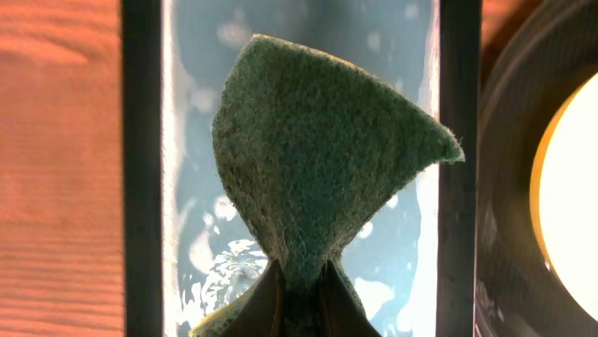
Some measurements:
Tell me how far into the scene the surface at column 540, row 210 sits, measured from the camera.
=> 18.8 cm
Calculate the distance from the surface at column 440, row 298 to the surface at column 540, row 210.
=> 8.3 cm
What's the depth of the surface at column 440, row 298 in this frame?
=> 18.7 cm
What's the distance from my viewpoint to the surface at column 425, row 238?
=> 18.9 cm
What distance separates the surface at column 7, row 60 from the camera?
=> 18.9 cm
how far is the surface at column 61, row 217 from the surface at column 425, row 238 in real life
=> 23.1 cm
